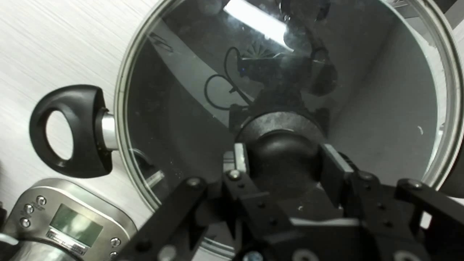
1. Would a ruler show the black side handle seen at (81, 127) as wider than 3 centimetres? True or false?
true
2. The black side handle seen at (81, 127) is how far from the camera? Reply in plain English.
Looking through the camera, the black side handle seen at (81, 127) is about 21.4 centimetres away.
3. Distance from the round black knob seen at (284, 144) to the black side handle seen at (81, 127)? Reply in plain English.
Measured point to point, the black side handle seen at (81, 127) and the round black knob seen at (284, 144) are 16.4 centimetres apart.
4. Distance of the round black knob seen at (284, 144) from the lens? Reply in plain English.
The z-distance from the camera to the round black knob seen at (284, 144) is 15.5 centimetres.
